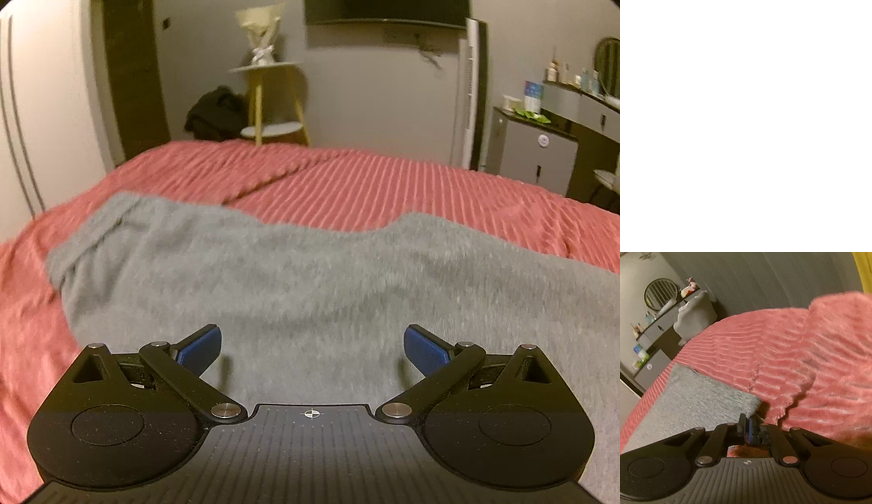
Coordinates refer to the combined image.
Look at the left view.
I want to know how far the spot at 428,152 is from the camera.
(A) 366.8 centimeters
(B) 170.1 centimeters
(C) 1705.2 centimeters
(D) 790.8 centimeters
(B) 170.1 centimeters
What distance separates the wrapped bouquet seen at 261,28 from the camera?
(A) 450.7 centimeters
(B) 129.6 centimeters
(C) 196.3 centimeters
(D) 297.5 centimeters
(B) 129.6 centimeters
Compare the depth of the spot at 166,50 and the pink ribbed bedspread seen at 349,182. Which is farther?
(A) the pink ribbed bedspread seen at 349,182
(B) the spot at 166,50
(B) the spot at 166,50
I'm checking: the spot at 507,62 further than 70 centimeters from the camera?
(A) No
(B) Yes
(B) Yes
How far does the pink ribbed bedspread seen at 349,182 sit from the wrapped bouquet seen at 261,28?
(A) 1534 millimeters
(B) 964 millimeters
(A) 1534 millimeters
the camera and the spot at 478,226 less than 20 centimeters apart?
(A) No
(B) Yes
(A) No
